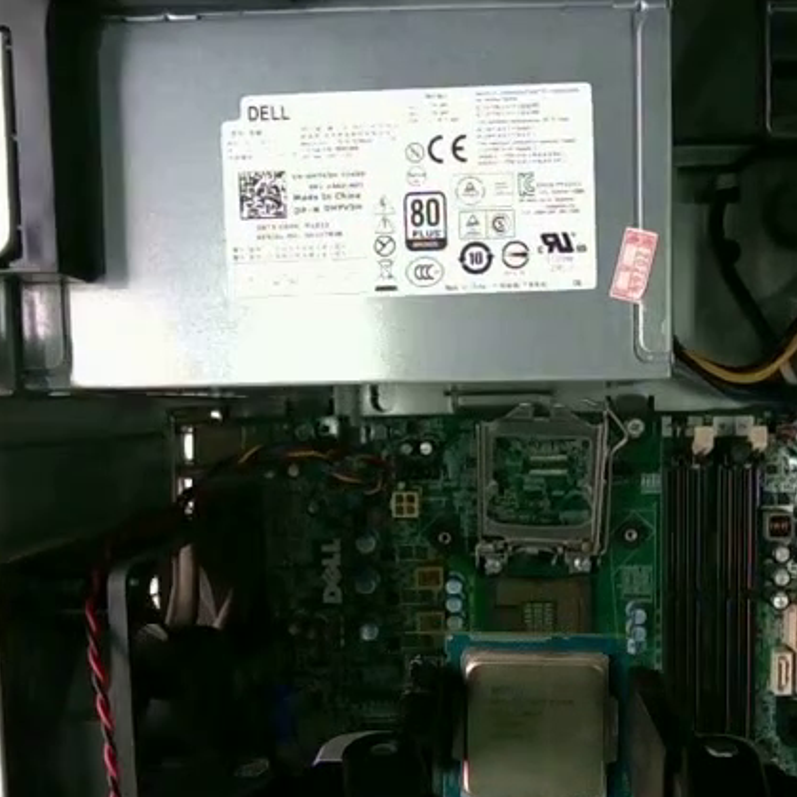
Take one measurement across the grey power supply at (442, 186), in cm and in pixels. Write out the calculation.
Actual span ≈ 11.8 cm
Opposite edges: (106, 192), (669, 182)
Span in the image = √((669 − 106)² + (192 − 182)²) = 563 px
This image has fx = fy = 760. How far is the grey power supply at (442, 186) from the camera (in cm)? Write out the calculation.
Distance from the camera = focal length × actual span ÷ span in the image = 760 × 11.8 ÷ 563 = 15.9 cm
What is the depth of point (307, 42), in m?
0.155
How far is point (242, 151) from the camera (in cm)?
15.7
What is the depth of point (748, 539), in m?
0.298
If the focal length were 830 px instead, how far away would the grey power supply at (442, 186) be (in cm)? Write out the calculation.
Distance from the camera = focal length × actual span ÷ span in the image = 830 × 11.8 ÷ 563 = 17.4 cm
